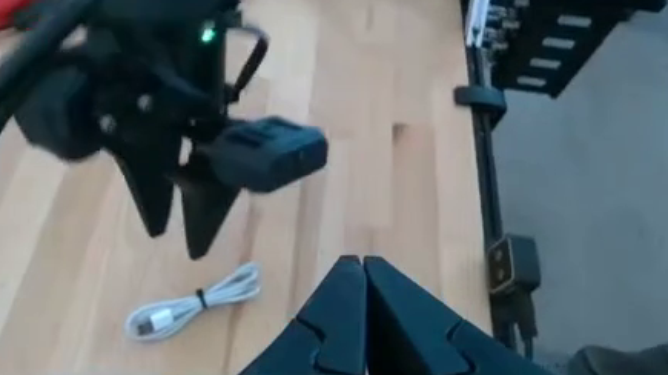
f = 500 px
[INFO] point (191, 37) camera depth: 244 millimetres.
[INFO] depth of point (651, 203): 1639 millimetres.
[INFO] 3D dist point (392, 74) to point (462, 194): 174 millimetres.
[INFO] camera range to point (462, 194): 523 millimetres.
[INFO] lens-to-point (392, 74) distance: 599 millimetres.
